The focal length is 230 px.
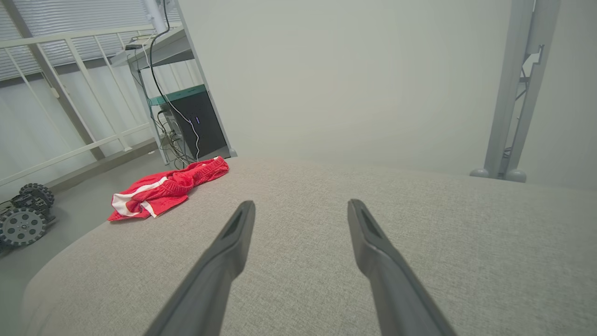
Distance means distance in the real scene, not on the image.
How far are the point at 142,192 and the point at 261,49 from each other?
22.52 inches

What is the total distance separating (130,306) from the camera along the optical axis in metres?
0.238

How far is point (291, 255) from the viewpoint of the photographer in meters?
0.241

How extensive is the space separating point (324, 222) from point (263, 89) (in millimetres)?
668

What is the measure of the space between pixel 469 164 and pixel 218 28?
875 mm

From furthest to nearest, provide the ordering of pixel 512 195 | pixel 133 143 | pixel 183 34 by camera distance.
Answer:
pixel 133 143 > pixel 183 34 > pixel 512 195

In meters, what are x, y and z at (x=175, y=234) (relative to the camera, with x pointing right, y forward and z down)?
(-0.175, 0.327, 0.068)

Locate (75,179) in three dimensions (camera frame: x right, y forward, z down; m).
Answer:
(-1.649, 1.659, -0.054)

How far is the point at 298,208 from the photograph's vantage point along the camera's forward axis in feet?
1.032

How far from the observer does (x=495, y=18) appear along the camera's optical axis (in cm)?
40.5

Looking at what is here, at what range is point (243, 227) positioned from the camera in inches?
3.48

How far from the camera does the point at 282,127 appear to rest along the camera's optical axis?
0.840 metres

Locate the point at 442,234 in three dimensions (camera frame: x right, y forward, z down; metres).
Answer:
(0.144, 0.227, 0.047)

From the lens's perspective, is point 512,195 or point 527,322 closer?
point 527,322

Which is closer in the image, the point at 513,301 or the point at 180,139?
the point at 513,301

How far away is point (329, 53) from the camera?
2.012 ft

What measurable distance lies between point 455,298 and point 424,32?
53.6 centimetres

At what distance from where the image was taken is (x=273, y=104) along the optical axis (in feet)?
2.667

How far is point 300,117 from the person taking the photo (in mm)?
772

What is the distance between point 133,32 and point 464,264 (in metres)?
2.460

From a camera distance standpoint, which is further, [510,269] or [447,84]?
[447,84]

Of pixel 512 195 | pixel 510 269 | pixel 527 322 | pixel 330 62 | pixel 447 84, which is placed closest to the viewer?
pixel 527 322

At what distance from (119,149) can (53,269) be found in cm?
194.9
